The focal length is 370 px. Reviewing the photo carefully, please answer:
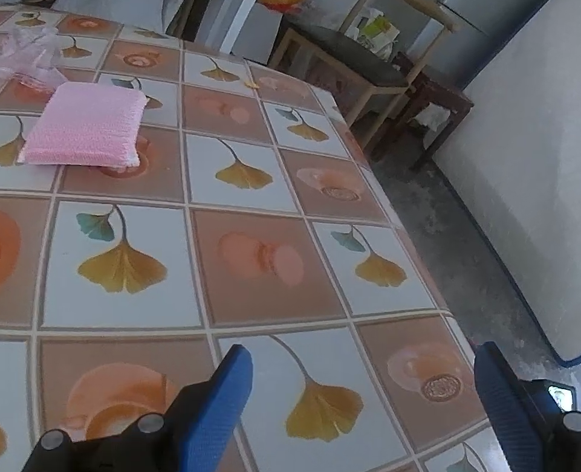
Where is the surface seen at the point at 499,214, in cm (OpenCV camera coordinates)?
(90.5, -10.3, 143.6)

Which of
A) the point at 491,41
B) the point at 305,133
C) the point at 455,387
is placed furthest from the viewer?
the point at 491,41

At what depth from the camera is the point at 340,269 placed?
0.267 m

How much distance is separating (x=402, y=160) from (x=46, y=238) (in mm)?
1691

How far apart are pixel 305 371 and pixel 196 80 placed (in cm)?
33.4

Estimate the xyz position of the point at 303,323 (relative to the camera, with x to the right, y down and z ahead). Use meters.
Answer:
(0.007, 0.053, 0.220)

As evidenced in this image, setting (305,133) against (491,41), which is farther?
(491,41)

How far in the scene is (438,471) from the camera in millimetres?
172

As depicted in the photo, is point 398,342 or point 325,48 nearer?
point 398,342

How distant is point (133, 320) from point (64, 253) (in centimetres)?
5.9

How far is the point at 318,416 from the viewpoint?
0.582 feet

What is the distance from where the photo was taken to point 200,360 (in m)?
0.177

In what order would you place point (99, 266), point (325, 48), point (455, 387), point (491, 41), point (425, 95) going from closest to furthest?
point (99, 266) < point (455, 387) < point (325, 48) < point (425, 95) < point (491, 41)

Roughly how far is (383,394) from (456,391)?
0.065m

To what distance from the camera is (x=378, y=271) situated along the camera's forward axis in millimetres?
284

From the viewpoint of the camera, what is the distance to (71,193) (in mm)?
212

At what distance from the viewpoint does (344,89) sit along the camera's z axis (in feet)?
4.881

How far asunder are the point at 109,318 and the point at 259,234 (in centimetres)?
12.1

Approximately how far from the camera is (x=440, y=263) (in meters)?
1.213

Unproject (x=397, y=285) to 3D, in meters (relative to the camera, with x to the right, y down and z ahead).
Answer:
(0.084, 0.039, 0.281)

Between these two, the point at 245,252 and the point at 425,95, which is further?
the point at 425,95

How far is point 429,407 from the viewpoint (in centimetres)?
20.5

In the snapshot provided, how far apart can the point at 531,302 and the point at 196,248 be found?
1.475 metres
